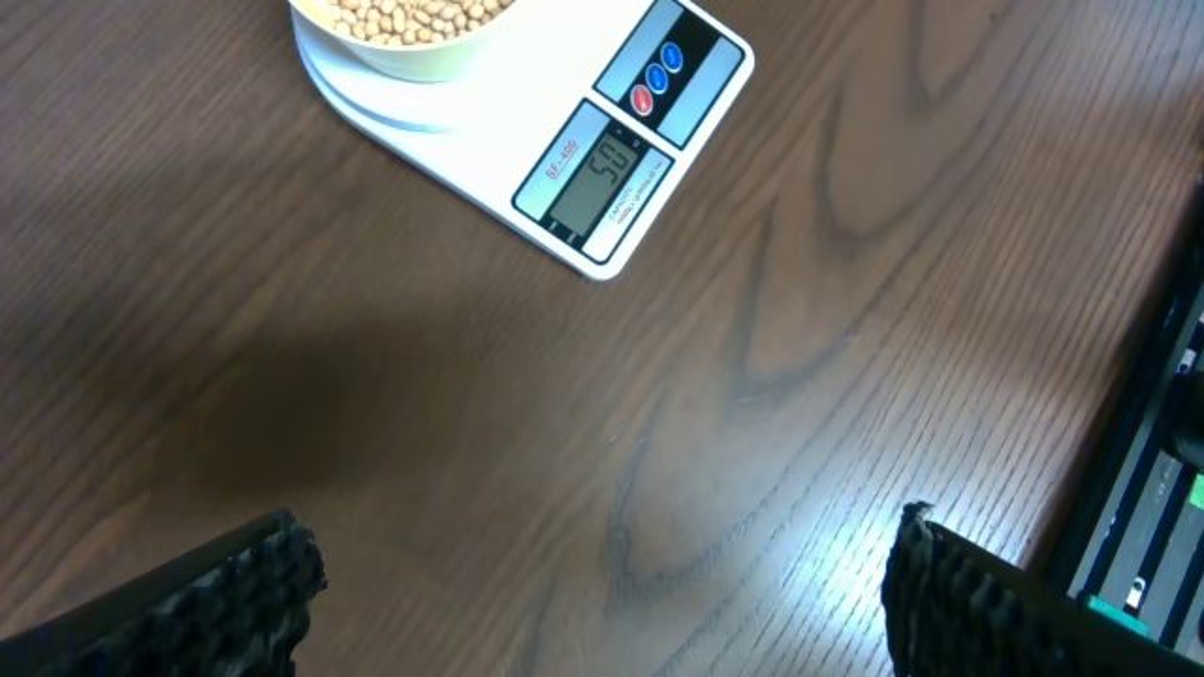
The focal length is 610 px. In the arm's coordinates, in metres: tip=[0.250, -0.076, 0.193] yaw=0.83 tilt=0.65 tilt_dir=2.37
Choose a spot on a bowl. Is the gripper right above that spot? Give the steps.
Bowl: pixel (405, 66)
Going straight down, the gripper lands at: (593, 491)
Offset right in the picture ~ -0.085 m
Offset up in the picture ~ 0.181 m
Picture right, in the arm's axes = (cos(yaw), sin(yaw)) = (cos(0.83), sin(0.83)) = (0.675, 0.738)
Picture up, in the arm's axes = (-sin(yaw), cos(yaw)) = (-0.738, 0.675)
Move = offset right * picture right + offset up * picture up = -0.085 * (0.675, 0.738) + 0.181 * (-0.738, 0.675) = (-0.191, 0.059) m
New position = tip + move = (0.250, -0.076) + (-0.191, 0.059) = (0.059, -0.017) m
Distance to move = sqrt((-0.191)**2 + 0.059**2) = 0.200 m
Lined up (within 0.02 m)? 0.200 >= 0.02, so no
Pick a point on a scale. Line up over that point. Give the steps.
Scale: pixel (621, 160)
Going straight down, the gripper lands at: (593, 491)
Offset right in the picture ~ 0.011 m
Offset up in the picture ~ 0.161 m
Picture right, in the arm's axes = (cos(yaw), sin(yaw)) = (cos(0.83), sin(0.83)) = (0.675, 0.738)
Picture up, in the arm's axes = (-sin(yaw), cos(yaw)) = (-0.738, 0.675)
Move = offset right * picture right + offset up * picture up = 0.011 * (0.675, 0.738) + 0.161 * (-0.738, 0.675) = (-0.111, 0.117) m
New position = tip + move = (0.250, -0.076) + (-0.111, 0.117) = (0.139, 0.041) m
Distance to move = sqrt((-0.111)**2 + 0.117**2) = 0.161 m
Lined up before the move (within 0.02 m)? 0.161 >= 0.02, so no
